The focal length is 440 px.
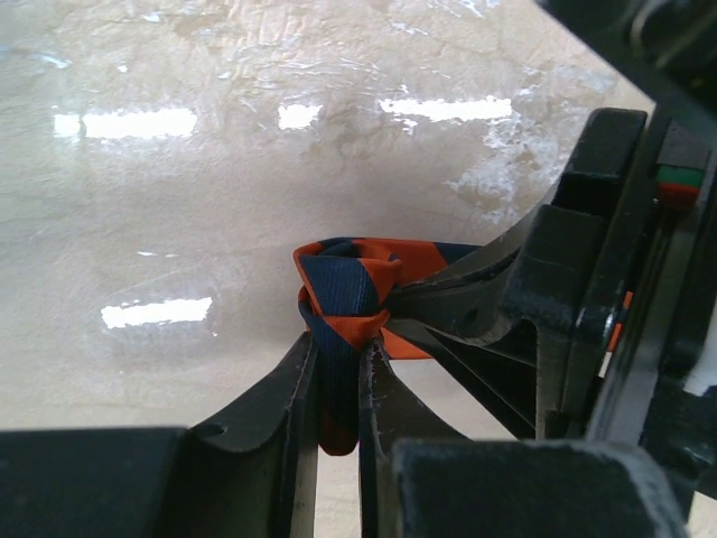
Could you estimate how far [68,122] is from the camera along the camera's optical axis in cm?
15.9

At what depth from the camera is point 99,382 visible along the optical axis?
183 mm

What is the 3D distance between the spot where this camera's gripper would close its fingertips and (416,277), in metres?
0.047

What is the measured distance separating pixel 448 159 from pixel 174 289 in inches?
5.09

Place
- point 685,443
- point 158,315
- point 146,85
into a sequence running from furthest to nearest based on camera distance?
point 158,315
point 146,85
point 685,443

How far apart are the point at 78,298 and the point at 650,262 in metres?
0.192

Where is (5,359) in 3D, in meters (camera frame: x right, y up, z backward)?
(-0.145, -0.035, -0.173)

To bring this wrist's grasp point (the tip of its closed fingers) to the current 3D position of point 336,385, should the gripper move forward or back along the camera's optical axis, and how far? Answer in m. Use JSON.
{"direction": "back", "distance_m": 0.023}

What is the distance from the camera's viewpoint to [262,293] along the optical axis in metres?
0.188

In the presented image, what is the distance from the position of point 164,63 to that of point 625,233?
6.46 inches

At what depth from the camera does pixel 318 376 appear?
0.385 ft

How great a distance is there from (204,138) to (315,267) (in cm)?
8.0

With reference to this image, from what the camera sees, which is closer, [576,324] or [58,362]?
[576,324]

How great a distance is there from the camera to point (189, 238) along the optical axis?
6.97 inches

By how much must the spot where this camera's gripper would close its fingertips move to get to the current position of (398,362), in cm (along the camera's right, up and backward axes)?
(2.4, -1.9, -6.2)

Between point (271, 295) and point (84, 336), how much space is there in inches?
3.05

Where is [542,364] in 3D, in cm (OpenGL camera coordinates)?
(3.4, -1.8, -8.4)

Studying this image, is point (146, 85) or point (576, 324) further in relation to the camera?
point (146, 85)

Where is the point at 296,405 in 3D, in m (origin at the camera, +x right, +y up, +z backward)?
(-0.014, -0.026, -0.087)

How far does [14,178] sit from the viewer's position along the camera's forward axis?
0.160 m

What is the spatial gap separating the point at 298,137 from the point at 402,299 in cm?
7.8

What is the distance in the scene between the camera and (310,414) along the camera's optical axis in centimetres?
9.9

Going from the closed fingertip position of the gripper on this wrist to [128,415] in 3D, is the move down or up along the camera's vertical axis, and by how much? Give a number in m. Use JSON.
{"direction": "down", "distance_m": 0.038}

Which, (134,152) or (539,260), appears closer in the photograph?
(539,260)

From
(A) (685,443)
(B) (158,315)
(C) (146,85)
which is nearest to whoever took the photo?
(A) (685,443)

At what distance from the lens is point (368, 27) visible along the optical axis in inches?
6.77

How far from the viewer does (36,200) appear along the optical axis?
0.163m
